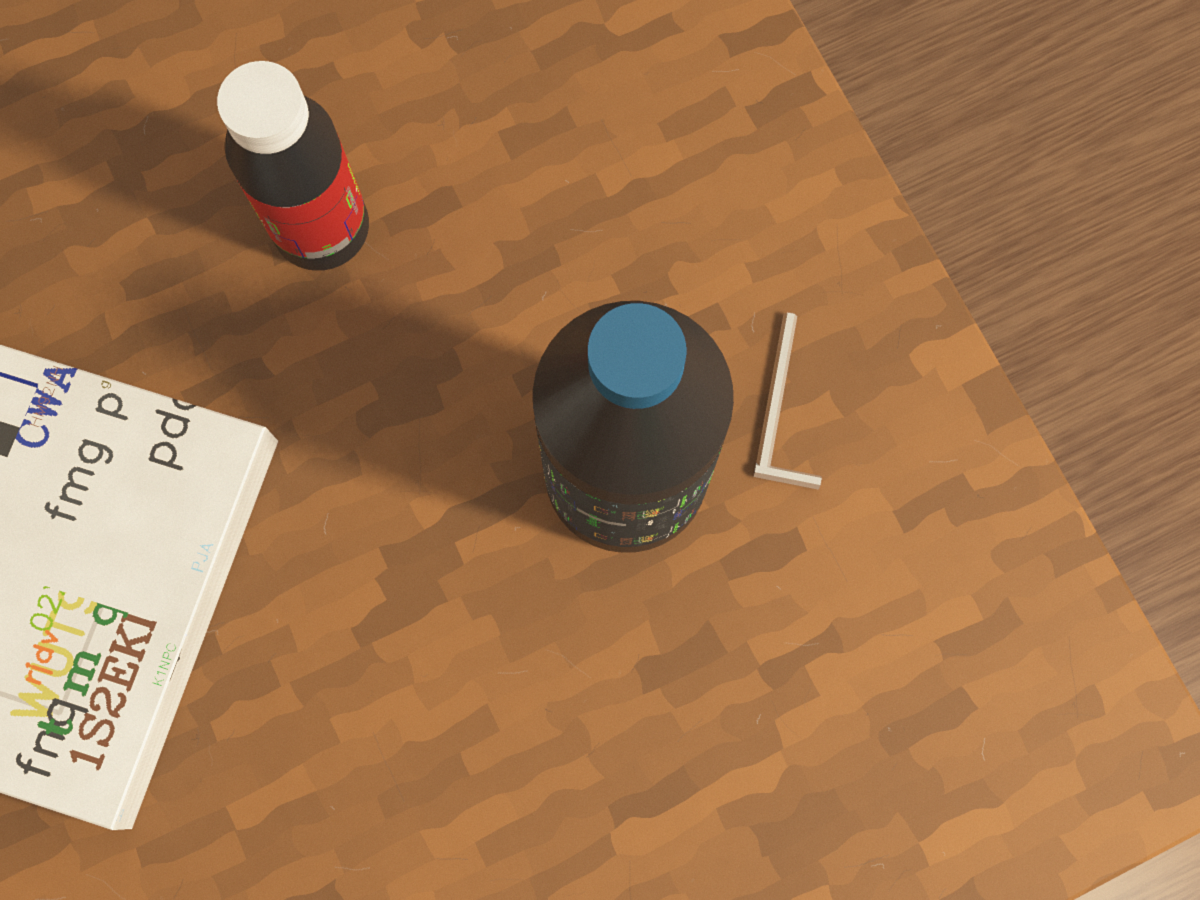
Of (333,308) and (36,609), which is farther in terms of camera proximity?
(333,308)

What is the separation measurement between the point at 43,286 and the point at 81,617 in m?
0.153

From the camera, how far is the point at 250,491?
593mm

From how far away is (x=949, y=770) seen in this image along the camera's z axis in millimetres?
580

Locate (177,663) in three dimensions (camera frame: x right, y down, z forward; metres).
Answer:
(-0.165, 0.083, 0.567)

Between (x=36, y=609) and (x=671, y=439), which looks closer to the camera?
(x=671, y=439)

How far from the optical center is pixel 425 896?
0.568m

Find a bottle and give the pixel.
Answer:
(630, 422)

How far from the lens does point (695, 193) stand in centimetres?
63.7

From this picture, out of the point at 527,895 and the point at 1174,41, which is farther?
the point at 1174,41

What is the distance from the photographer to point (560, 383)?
476 mm

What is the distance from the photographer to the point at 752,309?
2.048 feet

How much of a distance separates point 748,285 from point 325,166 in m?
0.188

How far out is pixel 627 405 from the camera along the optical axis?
0.448m

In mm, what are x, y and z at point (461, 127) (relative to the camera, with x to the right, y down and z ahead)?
(-61, -143, 644)

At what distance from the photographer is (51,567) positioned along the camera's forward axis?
0.572 m

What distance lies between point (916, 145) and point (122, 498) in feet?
4.180

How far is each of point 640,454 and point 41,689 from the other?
10.34 inches
